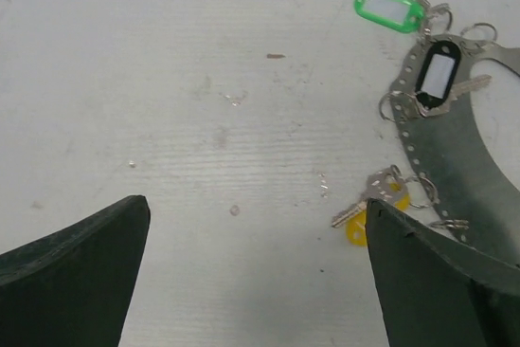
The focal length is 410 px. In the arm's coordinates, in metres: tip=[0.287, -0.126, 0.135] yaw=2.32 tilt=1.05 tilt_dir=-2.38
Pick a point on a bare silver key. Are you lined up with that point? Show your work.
Bare silver key: at (382, 182)
Where the gripper would land if lowered straight down: (269, 215)
Offset right in the image ~ 0.074 m
Offset up in the image ~ 0.021 m
Image right, in the arm's axes = (cos(yaw), sin(yaw)) = (cos(2.32), sin(2.32)) = (-0.681, 0.732)
Image up, in the arm's axes = (-sin(yaw), cos(yaw)) = (-0.732, -0.681)
Move = offset right * image right + offset up * image up = 0.074 * (-0.681, 0.732) + 0.021 * (-0.732, -0.681) = (-0.066, 0.040) m
New position = tip + move = (0.287, -0.126) + (-0.066, 0.040) = (0.221, -0.086) m
Length of the move = sqrt((-0.066)**2 + 0.040**2) = 0.077 m
Lined up (within 0.02 m)? 0.077 >= 0.02, so no
